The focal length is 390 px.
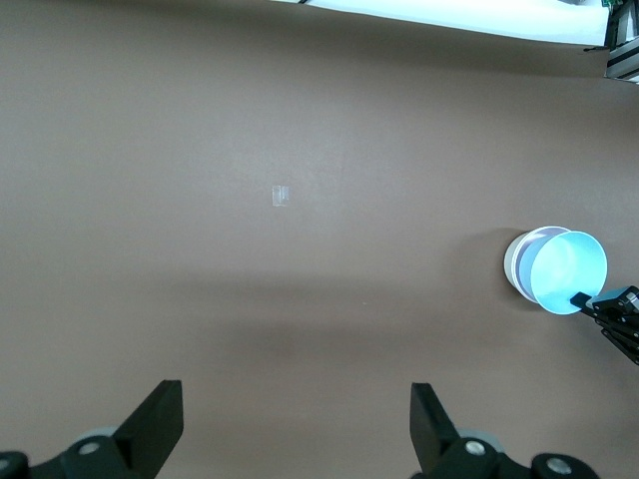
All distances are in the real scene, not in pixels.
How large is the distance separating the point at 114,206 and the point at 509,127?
2.015ft

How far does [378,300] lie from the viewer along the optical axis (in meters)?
0.606

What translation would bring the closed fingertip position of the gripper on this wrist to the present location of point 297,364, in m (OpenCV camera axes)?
(-0.030, 0.127, 0.440)

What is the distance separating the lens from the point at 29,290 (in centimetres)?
56.9

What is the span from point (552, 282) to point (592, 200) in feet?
0.493

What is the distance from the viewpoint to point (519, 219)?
0.613 m

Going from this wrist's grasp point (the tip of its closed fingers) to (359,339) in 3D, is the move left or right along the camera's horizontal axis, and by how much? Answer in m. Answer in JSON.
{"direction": "right", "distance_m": 0.069}

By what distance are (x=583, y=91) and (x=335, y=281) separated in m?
0.492

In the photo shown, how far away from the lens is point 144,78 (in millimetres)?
558

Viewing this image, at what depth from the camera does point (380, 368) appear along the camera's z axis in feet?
2.014

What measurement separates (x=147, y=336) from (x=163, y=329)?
0.026 metres

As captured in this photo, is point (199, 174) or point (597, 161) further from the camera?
point (597, 161)

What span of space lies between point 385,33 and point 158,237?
0.458m

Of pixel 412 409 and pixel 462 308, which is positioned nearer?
pixel 412 409

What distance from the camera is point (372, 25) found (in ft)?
1.887

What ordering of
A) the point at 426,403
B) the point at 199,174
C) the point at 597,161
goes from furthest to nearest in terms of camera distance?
the point at 597,161, the point at 199,174, the point at 426,403

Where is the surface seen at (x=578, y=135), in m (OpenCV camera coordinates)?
(0.406, -0.173, 0.609)

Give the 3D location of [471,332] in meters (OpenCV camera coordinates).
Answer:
(0.240, 0.143, 0.621)

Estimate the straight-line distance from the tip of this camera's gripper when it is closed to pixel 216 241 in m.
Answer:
0.449

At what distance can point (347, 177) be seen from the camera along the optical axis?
0.589 metres

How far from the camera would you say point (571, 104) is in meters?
0.604

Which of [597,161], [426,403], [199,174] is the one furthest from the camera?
[597,161]

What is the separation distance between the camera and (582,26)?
0.591 meters

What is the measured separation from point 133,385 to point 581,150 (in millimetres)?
793

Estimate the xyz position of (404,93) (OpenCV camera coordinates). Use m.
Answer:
(0.125, -0.229, 0.586)

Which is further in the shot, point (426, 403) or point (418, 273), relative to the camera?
point (418, 273)

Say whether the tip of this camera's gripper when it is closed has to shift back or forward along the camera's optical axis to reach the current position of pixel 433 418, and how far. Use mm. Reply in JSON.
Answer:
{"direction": "back", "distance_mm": 44}
